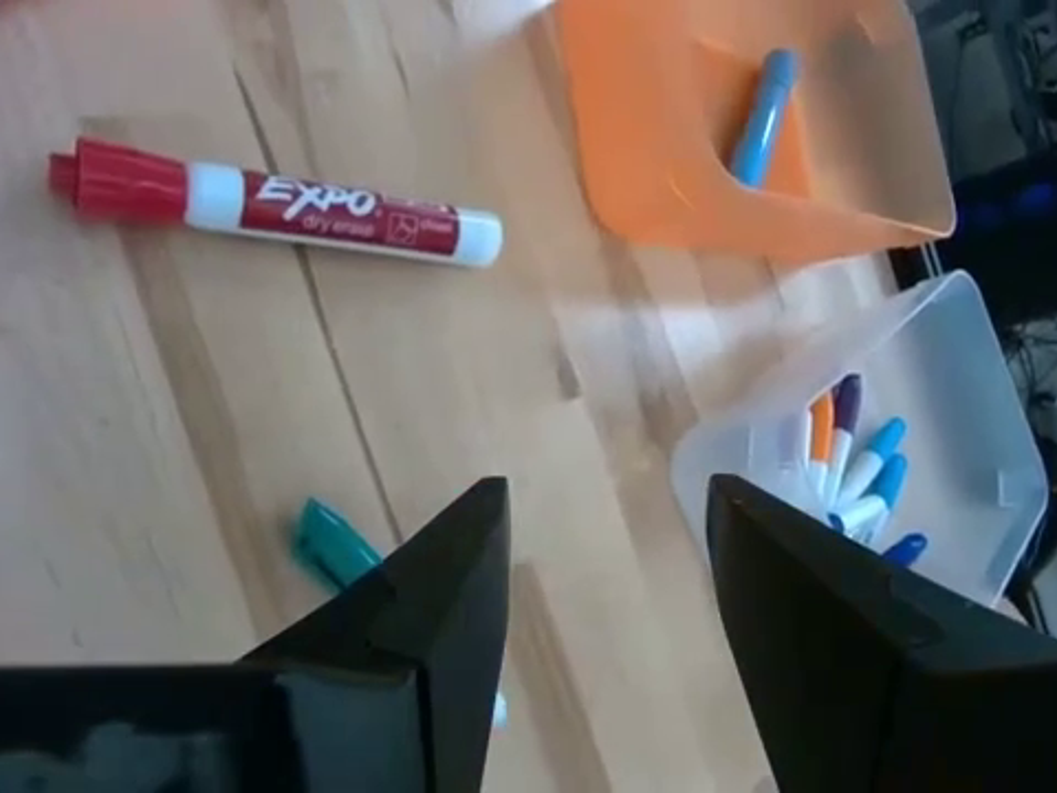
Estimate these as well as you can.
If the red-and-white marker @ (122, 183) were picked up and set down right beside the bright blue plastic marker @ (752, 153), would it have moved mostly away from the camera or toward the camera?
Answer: Away from the camera
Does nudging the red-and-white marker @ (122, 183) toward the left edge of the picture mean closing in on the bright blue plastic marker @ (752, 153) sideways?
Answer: No
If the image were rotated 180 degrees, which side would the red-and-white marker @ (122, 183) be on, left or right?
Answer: Right
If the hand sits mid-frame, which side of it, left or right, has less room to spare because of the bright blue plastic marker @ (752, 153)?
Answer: Right
